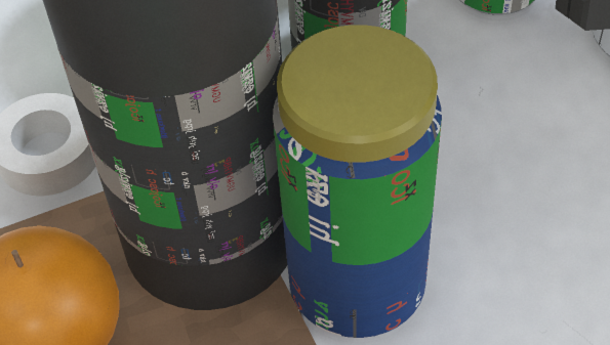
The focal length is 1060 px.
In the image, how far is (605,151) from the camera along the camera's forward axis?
1.860 ft

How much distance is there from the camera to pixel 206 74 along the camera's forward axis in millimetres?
390

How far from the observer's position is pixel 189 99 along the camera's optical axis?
15.61 inches

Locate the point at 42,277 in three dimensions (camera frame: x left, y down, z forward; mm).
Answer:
(112, 45, 454)

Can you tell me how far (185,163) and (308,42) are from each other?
6.9 centimetres

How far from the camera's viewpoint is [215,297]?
507 millimetres

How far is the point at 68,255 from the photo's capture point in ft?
1.52

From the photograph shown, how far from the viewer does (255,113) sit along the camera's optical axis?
0.42 metres

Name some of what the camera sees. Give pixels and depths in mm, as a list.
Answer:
- jar (357,176): 400 mm

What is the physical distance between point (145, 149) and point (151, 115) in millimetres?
23

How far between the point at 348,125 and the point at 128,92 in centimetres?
8.2

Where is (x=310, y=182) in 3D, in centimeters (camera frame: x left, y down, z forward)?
(-0.2, 0.4, 41.1)

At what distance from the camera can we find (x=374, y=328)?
0.49m

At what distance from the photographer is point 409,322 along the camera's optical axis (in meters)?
0.51
